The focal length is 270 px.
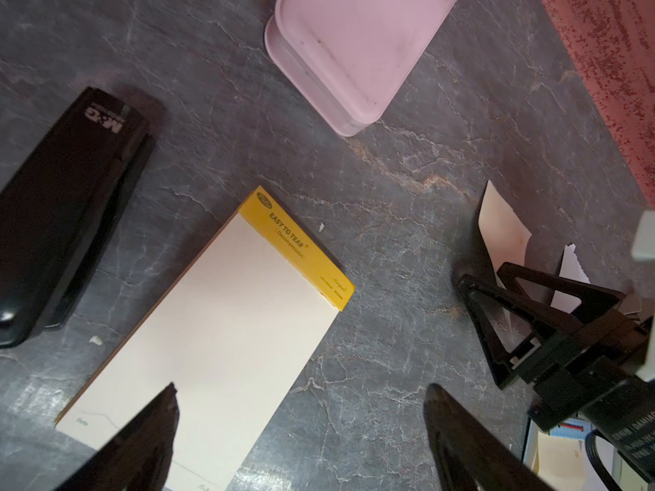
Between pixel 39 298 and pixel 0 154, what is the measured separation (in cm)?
7.6

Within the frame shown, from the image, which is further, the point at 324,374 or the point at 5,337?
the point at 324,374

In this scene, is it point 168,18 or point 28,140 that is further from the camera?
point 168,18

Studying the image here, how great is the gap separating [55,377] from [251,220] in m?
0.121

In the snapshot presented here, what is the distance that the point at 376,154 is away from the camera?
0.222 m

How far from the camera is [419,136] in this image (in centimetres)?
24.5

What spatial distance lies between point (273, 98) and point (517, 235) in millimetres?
283

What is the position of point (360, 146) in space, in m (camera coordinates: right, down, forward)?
(0.024, -0.071, 0.214)

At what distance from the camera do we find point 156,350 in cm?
13.5

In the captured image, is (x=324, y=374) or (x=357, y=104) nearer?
(x=357, y=104)

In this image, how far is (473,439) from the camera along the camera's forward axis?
7.4 cm

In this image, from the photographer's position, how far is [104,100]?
10.8cm

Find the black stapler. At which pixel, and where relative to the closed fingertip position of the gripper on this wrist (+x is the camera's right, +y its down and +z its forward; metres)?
(39, 220), offset (-0.096, -0.058, -0.005)

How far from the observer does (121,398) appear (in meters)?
0.126

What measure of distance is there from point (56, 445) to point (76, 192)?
0.393ft

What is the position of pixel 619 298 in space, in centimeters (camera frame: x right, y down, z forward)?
(21.4, 3.7, 22.7)

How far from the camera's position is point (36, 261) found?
0.090 m

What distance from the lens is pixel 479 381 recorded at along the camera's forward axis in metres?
0.285
